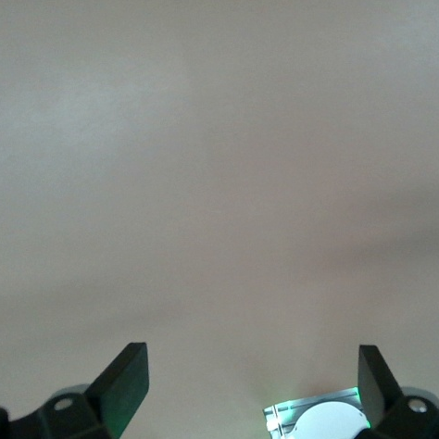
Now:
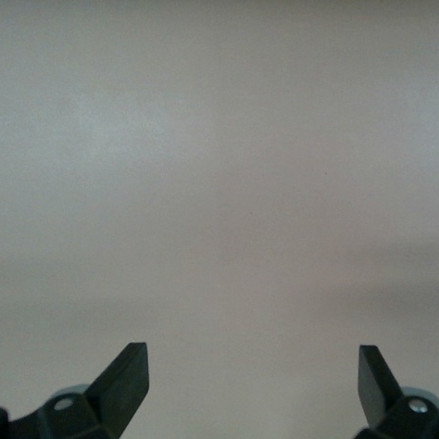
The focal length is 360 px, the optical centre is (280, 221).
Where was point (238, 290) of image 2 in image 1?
[236, 213]
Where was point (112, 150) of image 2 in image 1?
[82, 98]
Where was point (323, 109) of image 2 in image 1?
[282, 11]
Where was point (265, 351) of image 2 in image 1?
[274, 267]
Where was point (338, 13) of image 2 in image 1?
out of view
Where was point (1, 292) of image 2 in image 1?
[14, 259]
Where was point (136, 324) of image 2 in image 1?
[147, 265]
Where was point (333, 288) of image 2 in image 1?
[328, 193]
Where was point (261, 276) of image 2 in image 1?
[255, 195]
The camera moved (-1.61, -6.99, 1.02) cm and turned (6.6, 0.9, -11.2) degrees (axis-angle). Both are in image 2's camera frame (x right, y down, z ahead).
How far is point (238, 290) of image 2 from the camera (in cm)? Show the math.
Match in image 1: (236, 213)
Lens distortion: small
Corrected for the turn = (236, 213) rotated by (-6.6, -0.9, 11.2) degrees = (229, 245)
Parallax in y = 245 - 290 = -45 px
Pixels from centre = 245 - 221 = 24 px
Depth = (focal length · move down - pixels from centre · move ahead) / parallax = (360 · (-6.99) - 24 · 1.02) / (-45) = (-2516.4 - 24.48) / (-45) = -2540.88 / (-45) = 56.5 cm
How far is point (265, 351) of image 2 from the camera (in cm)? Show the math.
Match in image 1: (274, 267)
Lens distortion: small
Corrected for the turn = (274, 267) rotated by (-6.6, -0.9, 11.2) degrees = (255, 307)
Parallax in y = 307 - 351 = -44 px
Pixels from centre = 307 - 221 = 86 px
Depth = (focal length · move down - pixels from centre · move ahead) / parallax = (360 · (-6.99) - 86 · 1.02) / (-44) = (-2516.4 - 87.72) / (-44) = -2604.12 / (-44) = 59.2 cm
